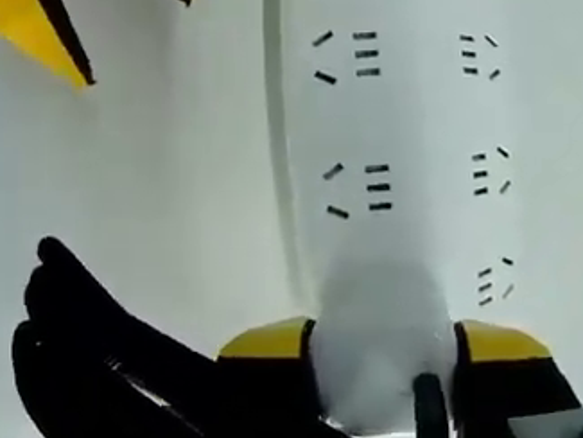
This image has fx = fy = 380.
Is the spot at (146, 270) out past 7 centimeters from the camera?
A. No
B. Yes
B
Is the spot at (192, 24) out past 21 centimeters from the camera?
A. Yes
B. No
B
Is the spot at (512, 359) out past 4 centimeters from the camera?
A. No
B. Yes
B
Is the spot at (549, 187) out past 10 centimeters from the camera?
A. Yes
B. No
A
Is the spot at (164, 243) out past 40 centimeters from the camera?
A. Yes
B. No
B
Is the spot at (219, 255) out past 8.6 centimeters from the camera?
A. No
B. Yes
B
